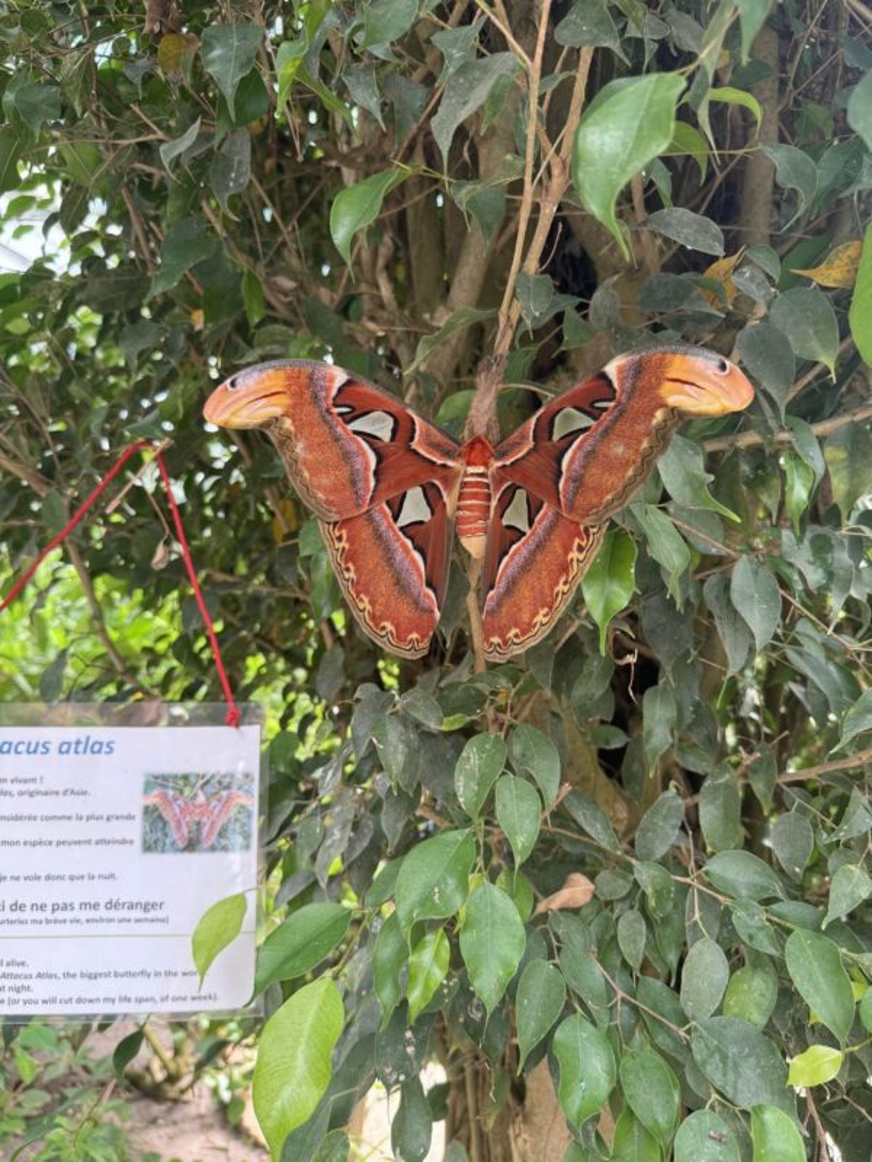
<question>Which one is deeper in the image, the photo on sign at (x=198, y=812) or the atlas moth at (x=471, y=484)?</question>
<answer>The photo on sign</answer>
<question>How much distance separates the camera from the point at (x=391, y=738)?</question>
<answer>0.798 m</answer>
<question>What distance is the point at (x=595, y=456) from the camera at?</question>
<answer>0.733 m</answer>
<question>Depth estimate for the point at (x=185, y=756), please.</question>
<answer>0.909 m</answer>
<question>Camera-to-point at (x=250, y=837) range?</question>
<answer>0.906 m</answer>
<question>Not the pixel distance, the real one: how far is the photo on sign at (x=198, y=812) from the point at (x=250, y=837)?</question>
<answer>0.031 m</answer>
<question>What is the true 3D distance from the atlas moth at (x=471, y=484) to the point at (x=595, y=456)?</question>
<answer>0.067 m</answer>
